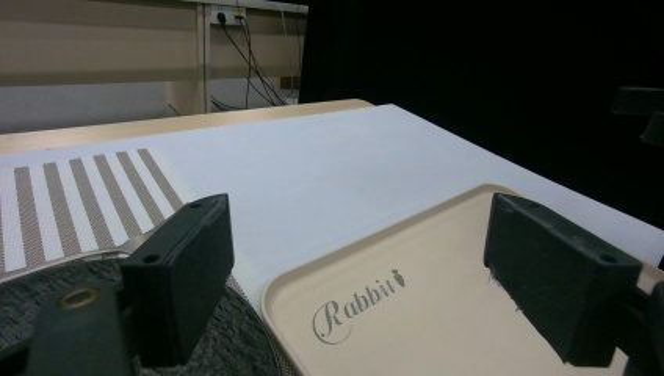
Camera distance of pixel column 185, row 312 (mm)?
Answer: 68 millimetres
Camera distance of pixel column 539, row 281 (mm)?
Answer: 79 millimetres
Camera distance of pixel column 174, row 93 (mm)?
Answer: 1738 millimetres
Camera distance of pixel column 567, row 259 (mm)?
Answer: 71 millimetres
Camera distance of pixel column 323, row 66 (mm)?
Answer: 1376 millimetres
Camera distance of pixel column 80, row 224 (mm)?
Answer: 291 millimetres
